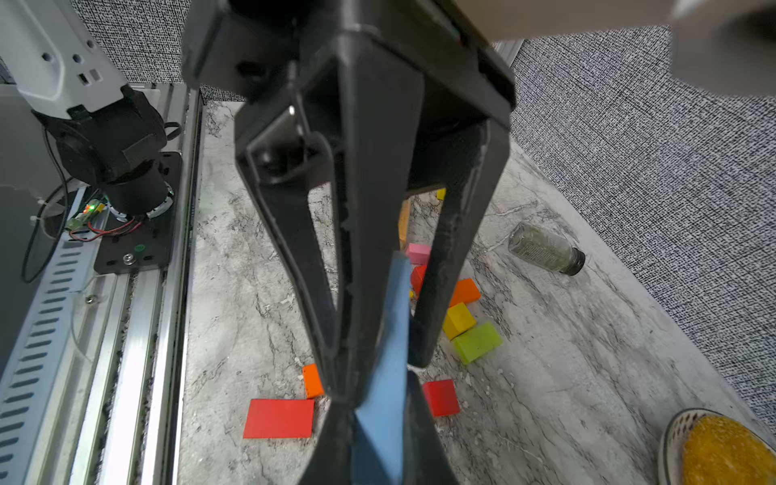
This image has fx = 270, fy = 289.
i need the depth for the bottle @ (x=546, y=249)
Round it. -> 0.44 metres
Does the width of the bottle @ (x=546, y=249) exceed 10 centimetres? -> No
